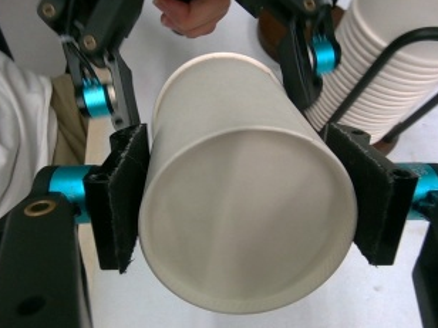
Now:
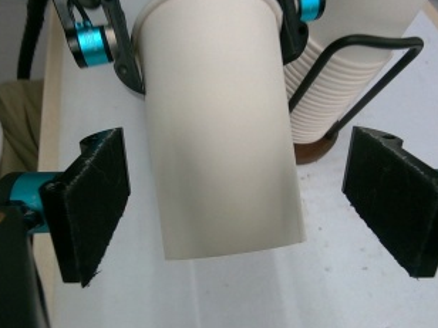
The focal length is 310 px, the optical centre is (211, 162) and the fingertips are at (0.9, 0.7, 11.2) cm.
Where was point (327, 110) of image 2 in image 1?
[387, 111]
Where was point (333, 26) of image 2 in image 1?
[399, 18]
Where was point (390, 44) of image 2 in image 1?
out of view
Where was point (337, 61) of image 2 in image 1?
[403, 58]
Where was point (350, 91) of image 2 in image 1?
[417, 91]
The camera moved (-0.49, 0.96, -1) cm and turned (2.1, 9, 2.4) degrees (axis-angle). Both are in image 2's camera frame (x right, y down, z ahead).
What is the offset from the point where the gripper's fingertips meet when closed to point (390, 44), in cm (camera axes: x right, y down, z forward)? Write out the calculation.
Match in image 1: out of view, so can't triangulate
Depth ≈ 17.5 cm
Right of the camera = (x - centre x) * depth / focal length = (390 - 211) * 17.5 / 310 = 10.1 cm
Down from the camera = (y - centre y) * depth / focal length = (44 - 162) * 17.5 / 310 = -6.7 cm
Offset = (right, down, depth) - fingertips = (10.1, -6.7, 17.5) - (0.9, 0.7, 11.2) = (9.2, -7.4, 6.3) cm
Would the fingertips close on that exact spot? no
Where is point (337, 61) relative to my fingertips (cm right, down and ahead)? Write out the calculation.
Match in image 1: (403, 58)
Lens distortion: small
Without the rotation = (403, 58) rotated by (-2.1, -9, -2.4) degrees = (336, 72)
Shift in y = 72 - 61 = 11 px
Pixels from centre = 72 - 162 = -90 px
Depth = (focal length * move down - pixels from centre * move ahead) / shift = (310 * 0.96 - (-90) * (-1)) / 11 = (297.6 - 90) / 11 = 207.6 / 11 = 18.9 cm
Right of the camera = (x - centre x) * depth / focal length = (337 - 211) * 18.9 / 310 = 7.7 cm
Down from the camera = (y - centre y) * depth / focal length = (61 - 162) * 18.9 / 310 = -6.2 cm
Offset = (right, down, depth) - fingertips = (7.7, -6.2, 18.9) - (0.9, 0.7, 11.2) = (6.8, -6.9, 7.7) cm
Would the fingertips close on that exact spot? no
